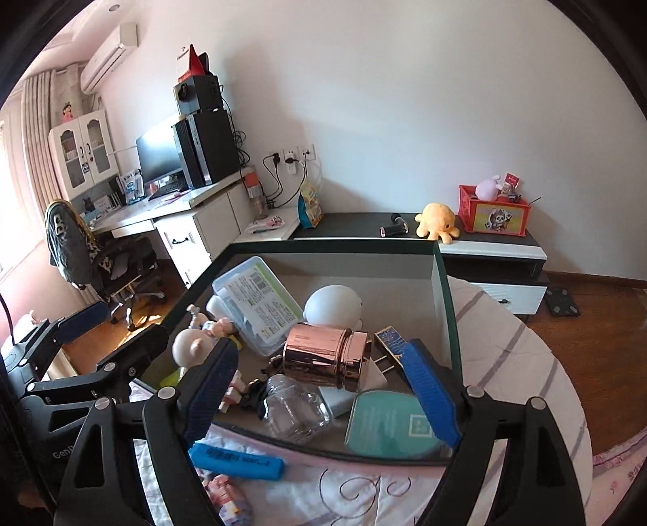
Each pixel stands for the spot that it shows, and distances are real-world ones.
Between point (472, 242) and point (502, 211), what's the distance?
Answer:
22.0 cm or so.
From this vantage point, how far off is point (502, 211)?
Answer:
Looks like 83.6 cm.
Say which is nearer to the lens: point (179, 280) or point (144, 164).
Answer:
Looks like point (144, 164).
